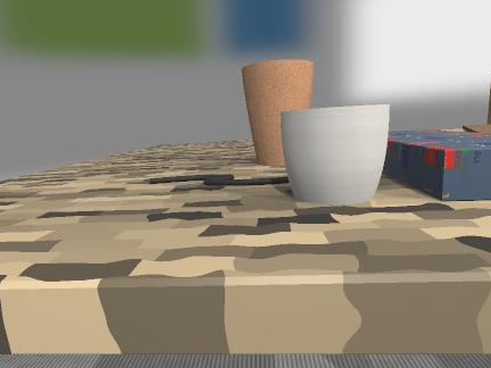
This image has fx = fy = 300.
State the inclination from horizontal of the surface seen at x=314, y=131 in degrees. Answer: ~89°
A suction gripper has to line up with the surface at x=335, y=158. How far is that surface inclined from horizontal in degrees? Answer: ~84°
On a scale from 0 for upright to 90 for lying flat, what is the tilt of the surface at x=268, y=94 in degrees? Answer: ~6°
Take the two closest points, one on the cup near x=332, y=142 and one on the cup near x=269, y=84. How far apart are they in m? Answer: ~0.102 meters
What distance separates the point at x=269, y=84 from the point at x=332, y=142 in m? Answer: ~0.173 meters
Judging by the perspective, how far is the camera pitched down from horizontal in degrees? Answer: ~12°
